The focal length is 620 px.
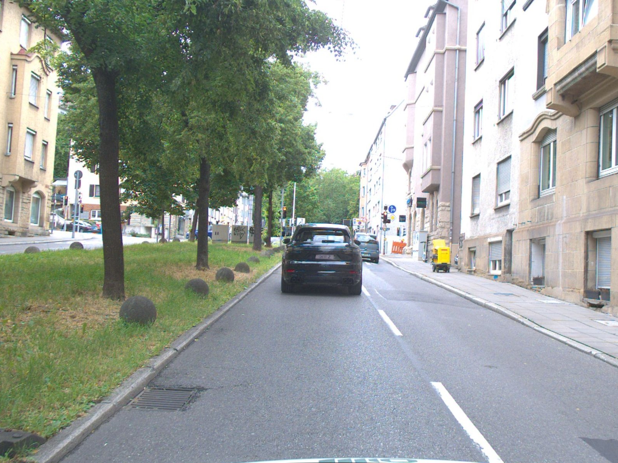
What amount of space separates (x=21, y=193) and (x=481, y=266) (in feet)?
92.8

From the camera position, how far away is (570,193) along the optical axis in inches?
657

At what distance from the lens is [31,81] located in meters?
37.8

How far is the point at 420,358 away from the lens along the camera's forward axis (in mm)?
7539

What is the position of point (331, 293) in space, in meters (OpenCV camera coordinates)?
(0.54, 1.45, 15.21)

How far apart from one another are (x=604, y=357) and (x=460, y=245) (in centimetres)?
2061

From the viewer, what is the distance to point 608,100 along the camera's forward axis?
1479 centimetres

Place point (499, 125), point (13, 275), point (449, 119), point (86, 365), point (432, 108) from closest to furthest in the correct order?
point (86, 365) < point (13, 275) < point (499, 125) < point (449, 119) < point (432, 108)

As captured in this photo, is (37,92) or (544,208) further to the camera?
(37,92)

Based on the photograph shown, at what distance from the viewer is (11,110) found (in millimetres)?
36402

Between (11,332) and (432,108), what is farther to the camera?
(432,108)

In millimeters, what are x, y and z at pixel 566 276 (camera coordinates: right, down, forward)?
(6923, 1156, 16524)

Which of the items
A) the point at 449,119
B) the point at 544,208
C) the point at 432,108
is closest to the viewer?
the point at 544,208

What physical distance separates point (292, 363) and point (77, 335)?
8.14ft

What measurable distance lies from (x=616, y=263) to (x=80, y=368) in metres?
12.0

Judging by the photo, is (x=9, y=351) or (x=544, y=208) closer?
(x=9, y=351)

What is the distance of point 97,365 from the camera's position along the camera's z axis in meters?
6.03

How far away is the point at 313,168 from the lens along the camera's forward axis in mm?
40371

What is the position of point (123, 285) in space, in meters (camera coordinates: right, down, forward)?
(-3.06, 0.84, 10.41)

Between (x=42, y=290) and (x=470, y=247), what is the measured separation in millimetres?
20937

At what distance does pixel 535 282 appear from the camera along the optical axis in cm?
1932

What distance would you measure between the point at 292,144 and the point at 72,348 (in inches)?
1052

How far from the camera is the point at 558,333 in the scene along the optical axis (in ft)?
35.7
